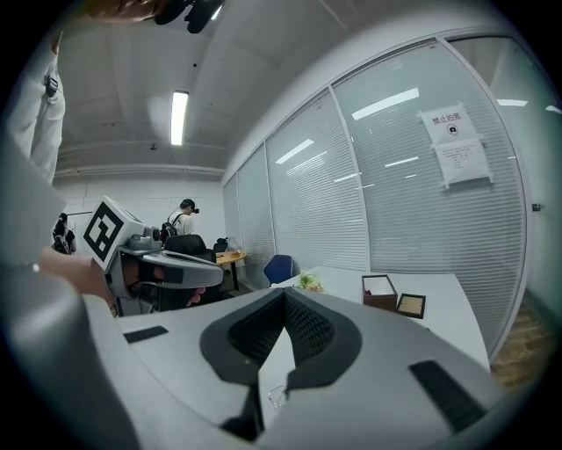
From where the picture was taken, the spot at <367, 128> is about 747 millimetres away.
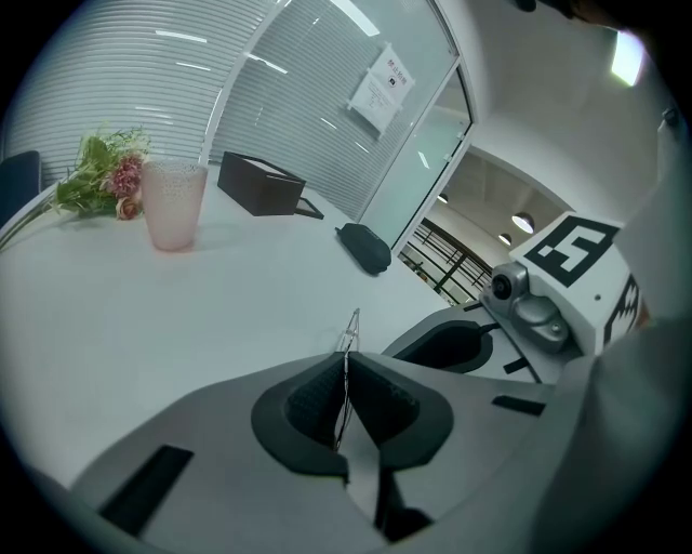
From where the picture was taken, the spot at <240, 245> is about 222 millimetres away.
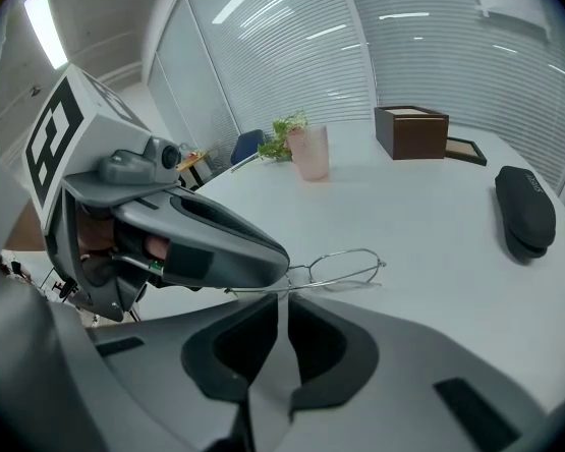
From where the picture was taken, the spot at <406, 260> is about 130 millimetres away.
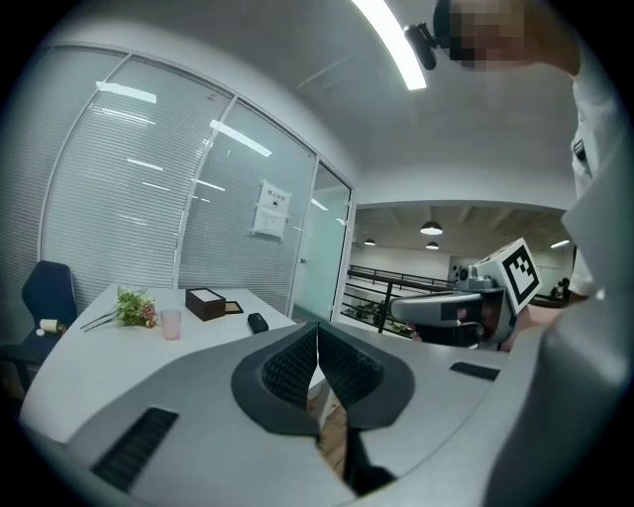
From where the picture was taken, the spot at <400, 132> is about 1843 millimetres away.
